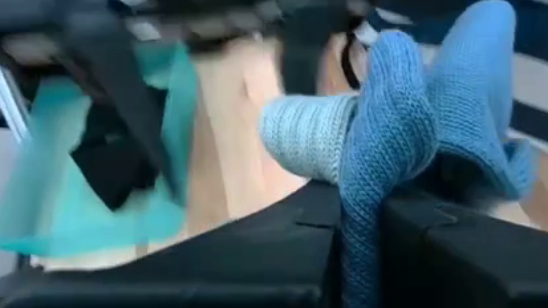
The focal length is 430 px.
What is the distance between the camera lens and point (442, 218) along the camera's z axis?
0.233 feet

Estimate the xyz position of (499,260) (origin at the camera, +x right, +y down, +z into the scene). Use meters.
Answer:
(0.027, 0.013, 0.050)

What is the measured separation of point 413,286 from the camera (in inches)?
2.78

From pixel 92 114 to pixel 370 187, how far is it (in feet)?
1.707

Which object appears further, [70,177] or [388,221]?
[70,177]

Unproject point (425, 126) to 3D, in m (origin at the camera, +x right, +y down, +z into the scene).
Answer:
(0.032, -0.006, 0.090)

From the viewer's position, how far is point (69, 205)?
51.7 cm

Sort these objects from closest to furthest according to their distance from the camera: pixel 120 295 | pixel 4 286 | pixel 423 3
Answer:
1. pixel 120 295
2. pixel 423 3
3. pixel 4 286

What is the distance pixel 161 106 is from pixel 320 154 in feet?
1.508

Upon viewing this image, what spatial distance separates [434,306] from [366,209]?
0.097 ft

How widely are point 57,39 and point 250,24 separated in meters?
0.087

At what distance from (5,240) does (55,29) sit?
352 mm

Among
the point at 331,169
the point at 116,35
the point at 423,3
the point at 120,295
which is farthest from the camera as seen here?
the point at 423,3

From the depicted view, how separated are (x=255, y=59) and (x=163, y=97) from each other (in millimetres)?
125

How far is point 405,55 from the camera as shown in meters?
0.095

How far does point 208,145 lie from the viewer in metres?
0.507

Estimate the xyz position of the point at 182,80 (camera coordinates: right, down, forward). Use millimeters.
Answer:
(-108, -88, 518)

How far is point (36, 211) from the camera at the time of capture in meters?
0.506

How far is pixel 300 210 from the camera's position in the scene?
8.0 centimetres

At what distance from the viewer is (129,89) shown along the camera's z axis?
0.181 m

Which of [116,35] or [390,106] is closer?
[390,106]

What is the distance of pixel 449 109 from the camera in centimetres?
10.8

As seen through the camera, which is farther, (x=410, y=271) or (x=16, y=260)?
(x=16, y=260)
